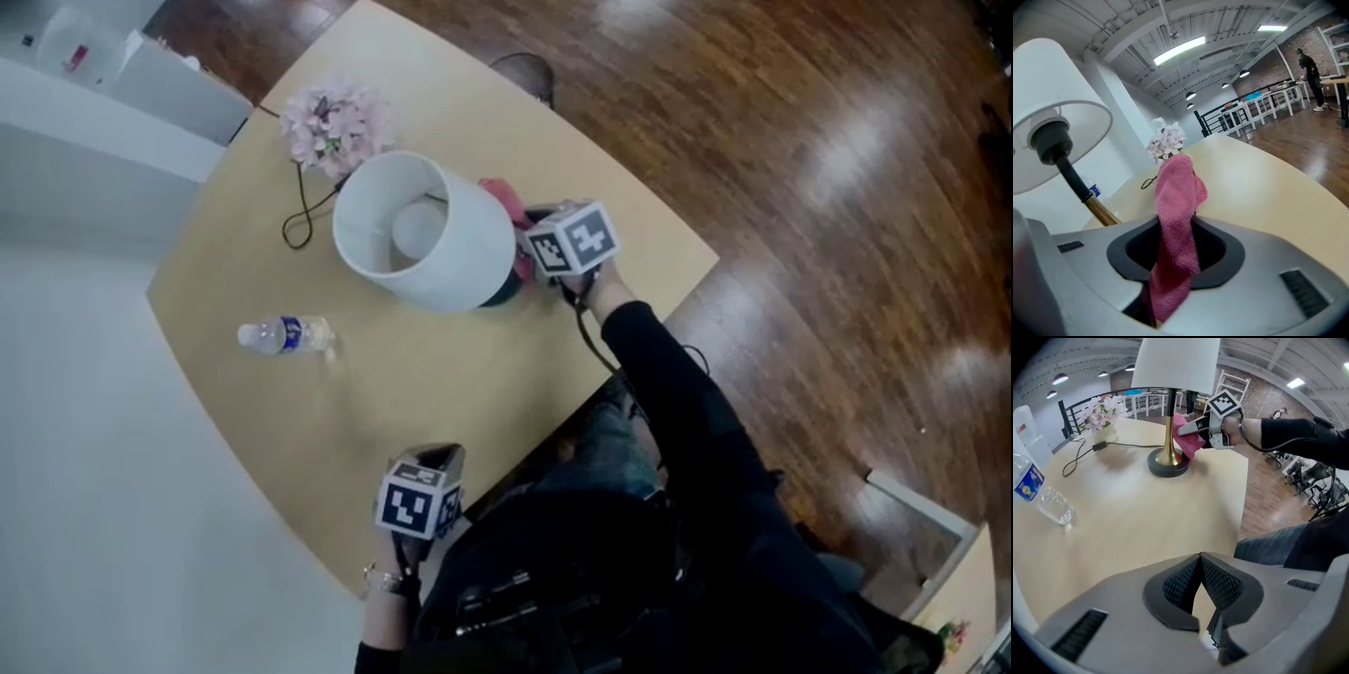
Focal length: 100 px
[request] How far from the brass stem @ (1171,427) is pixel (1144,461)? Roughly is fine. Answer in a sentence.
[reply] The distance is about 15 cm.
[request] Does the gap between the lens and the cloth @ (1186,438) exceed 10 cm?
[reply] Yes.
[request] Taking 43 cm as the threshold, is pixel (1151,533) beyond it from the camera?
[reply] No.
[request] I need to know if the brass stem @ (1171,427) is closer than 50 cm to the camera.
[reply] Yes.
